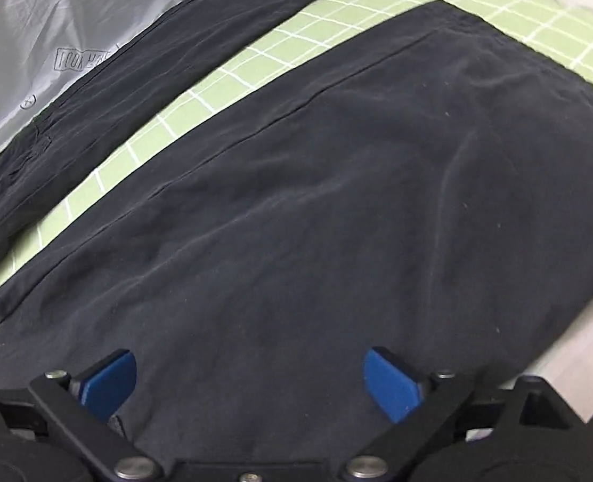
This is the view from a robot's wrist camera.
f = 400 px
**Question:** What's the camera depth reading for the surface at (513, 221)? In m, please.
**Answer:** 0.166 m

**Question:** Distance from camera: which is greater, the surface at (453, 48) or the surface at (318, 281)?
**Answer:** the surface at (453, 48)

**Question:** Compared with the surface at (578, 284), is the surface at (13, 120) farther from the camera?
**Answer:** yes

**Question:** Determine the distance from the surface at (466, 194) to the surface at (13, 120). In m, please.
**Answer:** 0.642 m

**Question:** Tell me how far it is between the surface at (513, 221) and the surface at (318, 281). In m, please.
**Answer:** 0.097 m

**Question:** Depth reading at the surface at (466, 194)? In m, please.
**Answer:** 0.181 m

**Question:** Depth reading at the surface at (425, 260)? In m, please.
**Answer:** 0.176 m

